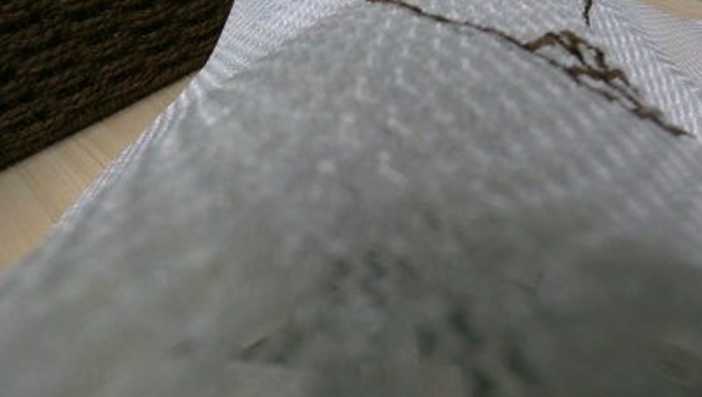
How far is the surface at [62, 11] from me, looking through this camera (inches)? Looks like 7.1 in.
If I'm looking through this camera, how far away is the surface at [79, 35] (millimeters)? I'd estimate 191 mm.
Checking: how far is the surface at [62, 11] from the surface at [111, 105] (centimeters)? The distance is about 5.3 cm.
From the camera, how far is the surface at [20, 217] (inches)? It's 7.3 in away.
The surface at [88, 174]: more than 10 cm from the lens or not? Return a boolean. True
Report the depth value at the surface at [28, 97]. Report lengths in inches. Depth: 7.5 in.
